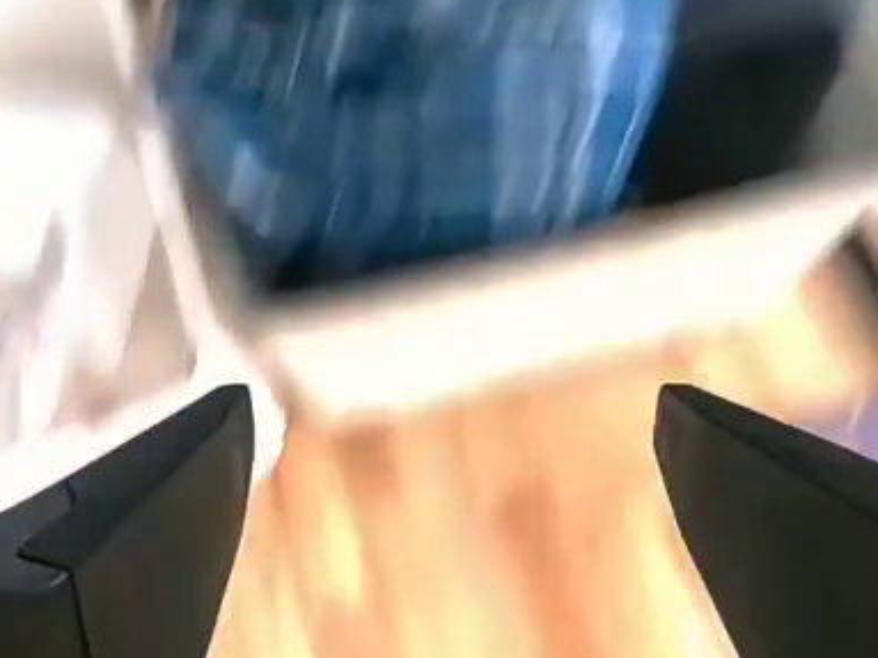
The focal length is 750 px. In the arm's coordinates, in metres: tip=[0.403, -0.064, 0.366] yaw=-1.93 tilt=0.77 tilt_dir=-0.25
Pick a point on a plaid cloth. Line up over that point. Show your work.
Plaid cloth: at (413, 69)
Spot straight below the gripper: (464, 564)
Gap right in the picture ≈ -0.011 m
Gap up in the picture ≈ 0.164 m
Picture right, in the arm's axes = (cos(yaw), sin(yaw)) = (cos(-1.93), sin(-1.93)) = (-0.352, -0.936)
Picture up, in the arm's axes = (-sin(yaw), cos(yaw)) = (0.936, -0.352)
Move = gap right × picture right + gap up × picture up = -0.011 × (-0.352, -0.936) + 0.164 × (0.936, -0.352) = (0.157, -0.047) m
Goal = tip + move = (0.403, -0.064) + (0.157, -0.047) = (0.560, -0.111) m
Distance to move = √(0.157² + (-0.047)²) = 0.164 m
Lined up to begin with (within 0.02 m)? 0.164 ≥ 0.02, so no
